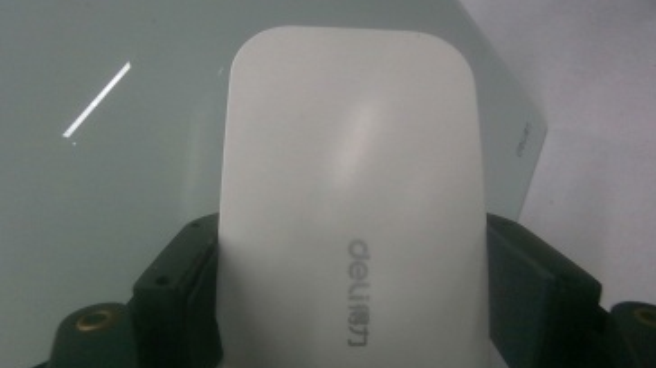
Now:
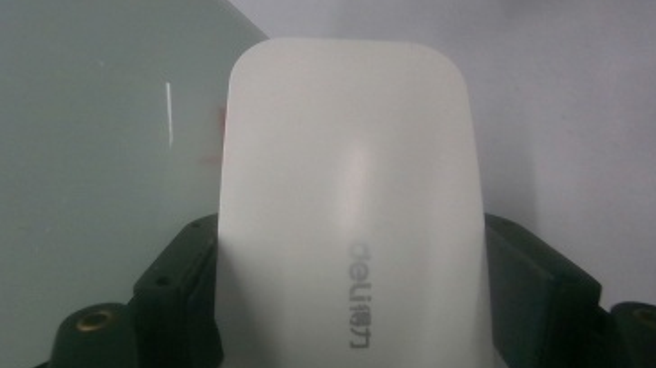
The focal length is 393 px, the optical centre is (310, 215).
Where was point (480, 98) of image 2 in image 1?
[618, 74]
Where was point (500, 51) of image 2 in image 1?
[642, 37]
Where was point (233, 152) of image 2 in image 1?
moved
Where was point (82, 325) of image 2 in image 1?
on the gripper
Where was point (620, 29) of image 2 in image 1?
out of view
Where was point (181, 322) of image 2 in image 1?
on the gripper
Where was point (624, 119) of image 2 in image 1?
out of view
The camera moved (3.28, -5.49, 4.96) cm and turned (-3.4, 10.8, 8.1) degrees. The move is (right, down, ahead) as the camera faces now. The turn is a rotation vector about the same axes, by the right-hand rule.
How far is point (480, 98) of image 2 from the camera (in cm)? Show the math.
In image 1: (618, 74)
Lens distortion: small
Without the rotation = (618, 74) rotated by (3.4, -10.8, -8.1) degrees = (497, 31)
Shift in y = 31 - 98 = -67 px
Pixels from centre = 31 - 215 = -184 px
Depth = (focal length × move down - pixels from centre × move ahead) / shift = (393 × (-5.49) - (-184) × 4.96) / (-67) = (-2157.57 - (-912.64)) / (-67) = -1244.93 / (-67) = 18.6 cm
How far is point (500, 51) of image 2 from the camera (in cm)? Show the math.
In image 1: (642, 37)
Lens distortion: small
Without the rotation = (642, 37) rotated by (3.4, -10.8, -8.1) degrees = (513, -5)
Shift in y = -5 - 51 = -56 px
Pixels from centre = -5 - 215 = -220 px
Depth = (focal length × move down - pixels from centre × move ahead) / shift = (393 × (-5.49) - (-220) × 4.96) / (-56) = (-2157.57 - (-1091.2)) / (-56) = -1066.37 / (-56) = 19.0 cm
